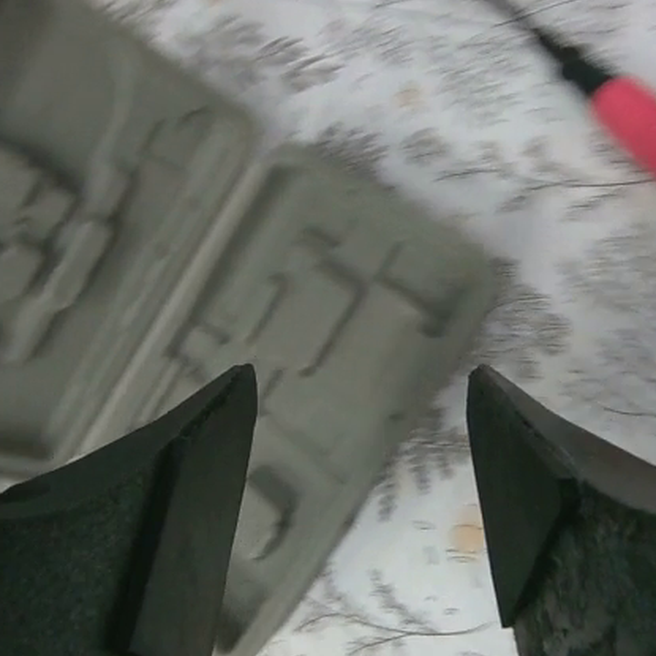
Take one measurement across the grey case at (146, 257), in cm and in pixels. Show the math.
True span ≈ 20.1 cm
Edge pixels: (5, 475), (243, 109)
Span in pixels = √((243 − 5)² + (475 − 109)²) = 437 px
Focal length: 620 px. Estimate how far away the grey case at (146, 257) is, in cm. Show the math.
Depth = focal length × true span / span in pixels = 620 × 20.1 / 437 = 28.5 cm
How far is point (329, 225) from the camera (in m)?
0.280
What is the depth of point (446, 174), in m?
0.270
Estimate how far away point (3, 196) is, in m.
0.240
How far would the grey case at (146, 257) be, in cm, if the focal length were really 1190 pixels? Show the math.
Depth = focal length × true span / span in pixels = 1190 × 20.1 / 437 = 54.7 cm
